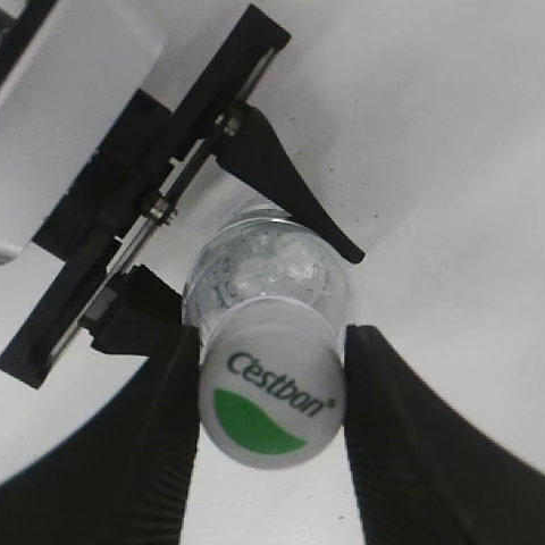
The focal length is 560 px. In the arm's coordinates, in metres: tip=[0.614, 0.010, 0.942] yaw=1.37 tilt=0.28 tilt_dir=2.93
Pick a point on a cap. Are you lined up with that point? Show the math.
Cap: at (271, 392)
Going straight down, the gripper lands at: (274, 368)
Error right in the image ≈ -0.001 m
Error up in the image ≈ -0.001 m
Image right, in the arm's axes = (cos(yaw), sin(yaw)) = (cos(1.37), sin(1.37)) = (0.199, 0.980)
Image up, in the arm's axes = (-sin(yaw), cos(yaw)) = (-0.980, 0.199)
Move = error right × image right + error up × image up = -0.001 × (0.199, 0.980) + (-0.001) × (-0.980, 0.199) = (0.001, -0.001) m
Target = tip + move = (0.614, 0.010) + (0.001, -0.001) = (0.615, 0.009) m
Distance to move = √(0.001² + (-0.001)²) = 0.001 m
Lined up (within 0.02 m)? 0.001 < 0.02, so yes
